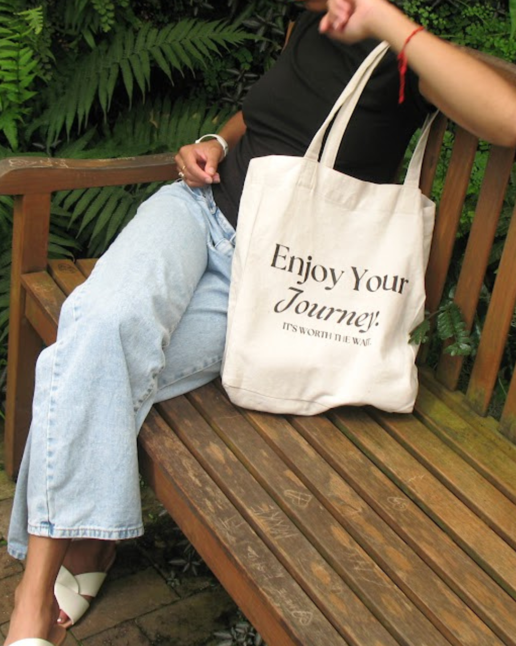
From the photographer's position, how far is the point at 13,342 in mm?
2814

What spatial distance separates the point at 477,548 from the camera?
6.24 feet

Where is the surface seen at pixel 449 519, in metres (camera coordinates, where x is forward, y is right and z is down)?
(1.97, 0.42, 0.43)

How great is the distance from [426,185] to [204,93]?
1.56 metres

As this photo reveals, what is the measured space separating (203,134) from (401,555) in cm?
203

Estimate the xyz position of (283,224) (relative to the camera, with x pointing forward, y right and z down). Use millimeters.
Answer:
(2105, 58, -228)

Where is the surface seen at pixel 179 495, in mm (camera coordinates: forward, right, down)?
(2008, -174, 383)

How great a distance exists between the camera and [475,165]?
107 inches

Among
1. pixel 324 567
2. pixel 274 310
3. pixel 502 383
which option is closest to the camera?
pixel 324 567

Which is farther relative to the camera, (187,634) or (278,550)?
(187,634)

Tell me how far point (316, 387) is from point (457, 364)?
435 mm

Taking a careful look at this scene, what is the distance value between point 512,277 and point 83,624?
146cm

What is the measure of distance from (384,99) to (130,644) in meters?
1.56

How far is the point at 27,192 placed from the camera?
8.54 feet

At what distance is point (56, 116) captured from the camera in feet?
11.1

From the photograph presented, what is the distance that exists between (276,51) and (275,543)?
7.64 feet

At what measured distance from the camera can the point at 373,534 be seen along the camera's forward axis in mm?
1904

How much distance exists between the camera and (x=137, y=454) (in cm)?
215

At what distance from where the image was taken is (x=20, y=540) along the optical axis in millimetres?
2232

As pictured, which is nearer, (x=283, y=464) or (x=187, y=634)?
(x=283, y=464)

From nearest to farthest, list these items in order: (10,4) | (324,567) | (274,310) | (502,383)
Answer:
1. (324,567)
2. (274,310)
3. (502,383)
4. (10,4)

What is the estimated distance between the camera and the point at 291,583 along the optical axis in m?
1.77

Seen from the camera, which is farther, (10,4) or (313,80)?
(10,4)
